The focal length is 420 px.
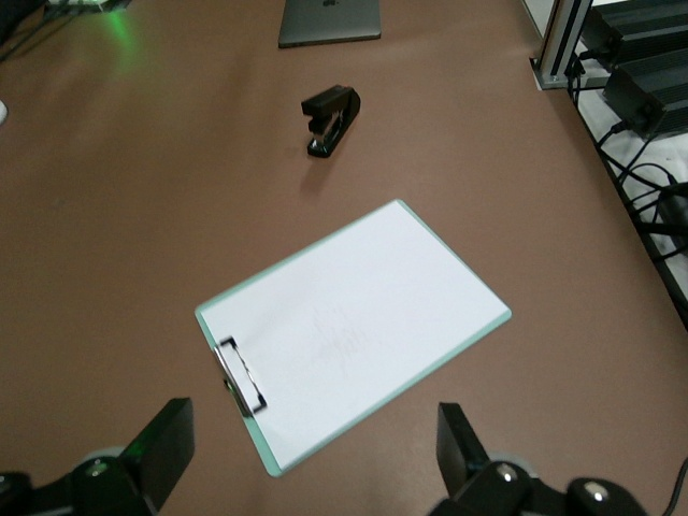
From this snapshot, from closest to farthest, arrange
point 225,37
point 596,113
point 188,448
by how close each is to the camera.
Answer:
point 188,448, point 596,113, point 225,37

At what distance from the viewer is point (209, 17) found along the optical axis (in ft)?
3.160

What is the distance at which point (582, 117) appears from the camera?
0.656m

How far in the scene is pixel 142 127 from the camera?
73.8 cm

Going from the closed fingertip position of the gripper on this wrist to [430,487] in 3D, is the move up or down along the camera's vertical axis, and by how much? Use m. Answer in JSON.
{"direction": "down", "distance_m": 0.148}

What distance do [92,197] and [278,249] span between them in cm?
33.2

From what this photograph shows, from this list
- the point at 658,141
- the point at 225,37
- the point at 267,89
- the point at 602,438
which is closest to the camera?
the point at 602,438

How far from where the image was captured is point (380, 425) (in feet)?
1.355

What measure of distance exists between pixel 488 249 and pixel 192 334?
375 millimetres

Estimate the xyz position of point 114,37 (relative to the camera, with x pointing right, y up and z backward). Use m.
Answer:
(-0.538, 0.517, -0.954)

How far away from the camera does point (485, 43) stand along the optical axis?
792 millimetres

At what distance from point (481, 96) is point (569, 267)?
35.3cm

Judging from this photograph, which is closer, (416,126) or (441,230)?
(441,230)

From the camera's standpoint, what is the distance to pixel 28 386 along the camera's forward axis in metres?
0.472

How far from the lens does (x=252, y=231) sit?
574 millimetres

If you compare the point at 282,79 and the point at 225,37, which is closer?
the point at 282,79

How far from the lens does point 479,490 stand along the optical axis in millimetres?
98

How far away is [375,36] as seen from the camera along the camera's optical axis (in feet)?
2.735

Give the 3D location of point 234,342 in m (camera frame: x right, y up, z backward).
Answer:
(-0.127, -0.094, -0.473)

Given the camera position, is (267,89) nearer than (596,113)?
No

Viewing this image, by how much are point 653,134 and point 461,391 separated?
1.607 ft

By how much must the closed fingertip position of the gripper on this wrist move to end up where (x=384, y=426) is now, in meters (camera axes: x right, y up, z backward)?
(0.048, -0.105, -0.248)

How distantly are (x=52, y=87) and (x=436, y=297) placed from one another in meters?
0.893

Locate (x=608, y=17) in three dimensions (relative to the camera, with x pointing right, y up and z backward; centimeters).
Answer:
(45.0, 41.6, -70.7)

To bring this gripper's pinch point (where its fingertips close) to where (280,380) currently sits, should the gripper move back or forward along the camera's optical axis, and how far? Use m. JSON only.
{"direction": "forward", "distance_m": 0.283}

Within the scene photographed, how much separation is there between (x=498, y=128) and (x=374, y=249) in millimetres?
303

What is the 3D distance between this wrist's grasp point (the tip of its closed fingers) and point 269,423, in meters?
0.287
